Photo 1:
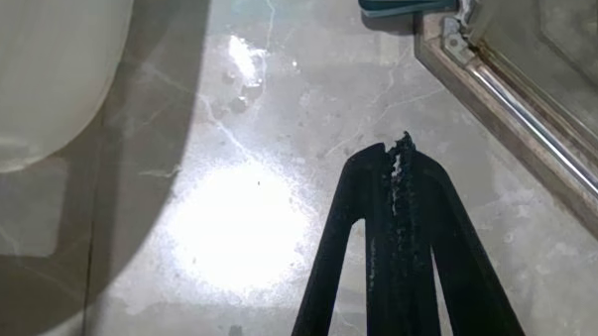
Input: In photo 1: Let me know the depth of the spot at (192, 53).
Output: Around 69.5 cm.
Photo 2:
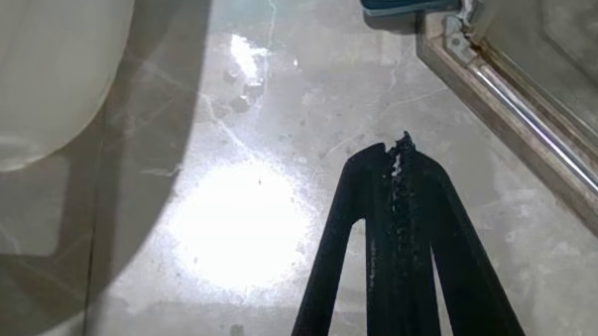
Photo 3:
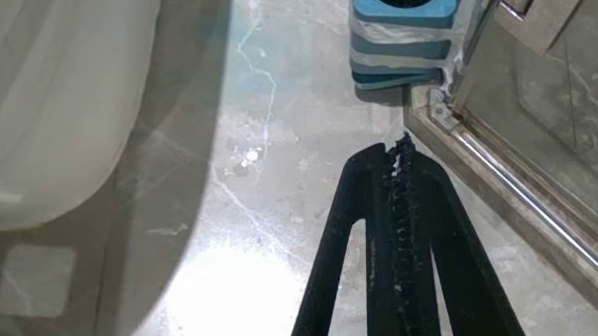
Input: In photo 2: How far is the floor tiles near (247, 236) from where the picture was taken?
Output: It's 64.2 cm away.
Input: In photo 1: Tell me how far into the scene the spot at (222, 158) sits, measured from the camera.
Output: Somewhere near 66.5 cm.
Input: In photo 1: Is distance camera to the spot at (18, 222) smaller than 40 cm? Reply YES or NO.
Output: NO
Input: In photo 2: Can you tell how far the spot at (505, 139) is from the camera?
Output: That's 64.6 cm.
